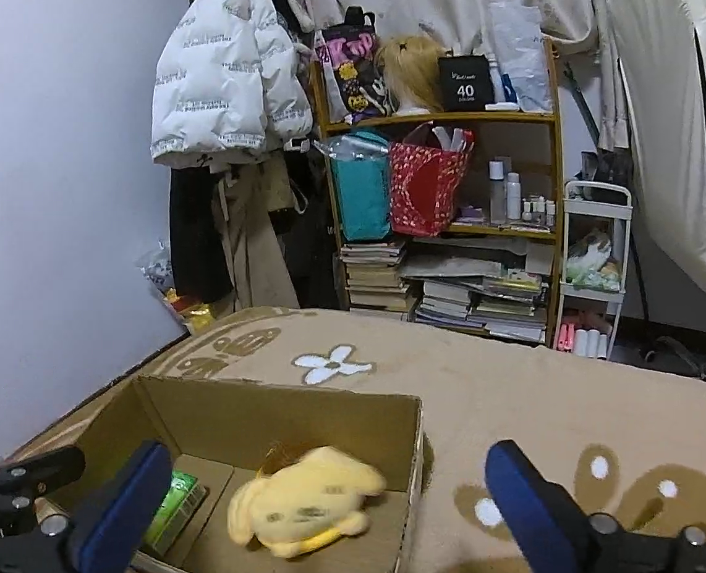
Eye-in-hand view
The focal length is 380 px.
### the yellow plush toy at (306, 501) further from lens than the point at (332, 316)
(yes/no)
no

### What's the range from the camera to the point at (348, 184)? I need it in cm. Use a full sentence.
The z-distance from the camera to the point at (348, 184) is 107.3 centimetres.

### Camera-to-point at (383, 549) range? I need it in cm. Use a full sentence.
The point at (383, 549) lies at roughly 23.0 centimetres from the camera.

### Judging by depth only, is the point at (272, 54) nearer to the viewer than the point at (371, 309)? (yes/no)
yes

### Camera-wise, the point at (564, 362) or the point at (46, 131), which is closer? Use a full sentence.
In this photo, of the point at (564, 362) and the point at (46, 131), the one closer to the camera is the point at (564, 362).

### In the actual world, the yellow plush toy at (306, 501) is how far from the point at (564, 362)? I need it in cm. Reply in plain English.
Straight-line distance, the yellow plush toy at (306, 501) to the point at (564, 362): 37.2 centimetres.

